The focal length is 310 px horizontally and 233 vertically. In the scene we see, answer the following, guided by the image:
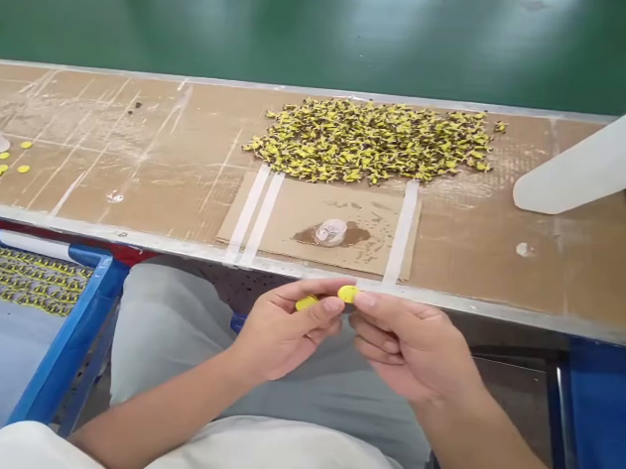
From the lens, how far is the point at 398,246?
0.432 meters

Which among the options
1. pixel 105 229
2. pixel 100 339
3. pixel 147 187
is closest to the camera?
pixel 105 229

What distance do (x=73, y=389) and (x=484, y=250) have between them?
72.3 cm

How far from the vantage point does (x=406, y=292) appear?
1.328 ft

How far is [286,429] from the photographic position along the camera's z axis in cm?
32.0

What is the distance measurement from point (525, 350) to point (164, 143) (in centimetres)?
101.6

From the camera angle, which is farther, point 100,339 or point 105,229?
point 100,339

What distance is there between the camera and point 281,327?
25.8 centimetres

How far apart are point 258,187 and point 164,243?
6.64 inches

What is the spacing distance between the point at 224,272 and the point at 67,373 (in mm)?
622

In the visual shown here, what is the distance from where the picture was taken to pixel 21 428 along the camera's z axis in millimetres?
198

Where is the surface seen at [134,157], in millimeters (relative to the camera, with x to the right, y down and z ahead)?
(-278, -163, 442)

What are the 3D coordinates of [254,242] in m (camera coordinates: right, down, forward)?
(-0.076, 0.013, 0.401)

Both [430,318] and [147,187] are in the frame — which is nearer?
[430,318]

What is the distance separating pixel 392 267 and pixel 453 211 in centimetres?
13.8

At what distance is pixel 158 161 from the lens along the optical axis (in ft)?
1.454

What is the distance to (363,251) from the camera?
42.3cm

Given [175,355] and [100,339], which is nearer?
[175,355]

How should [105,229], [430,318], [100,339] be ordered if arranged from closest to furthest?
[430,318] < [105,229] < [100,339]

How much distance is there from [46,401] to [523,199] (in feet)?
2.555

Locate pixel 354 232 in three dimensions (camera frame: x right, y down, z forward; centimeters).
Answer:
(4.9, -0.3, 43.2)

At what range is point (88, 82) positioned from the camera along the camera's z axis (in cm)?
50.1

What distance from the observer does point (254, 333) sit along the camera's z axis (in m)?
0.263
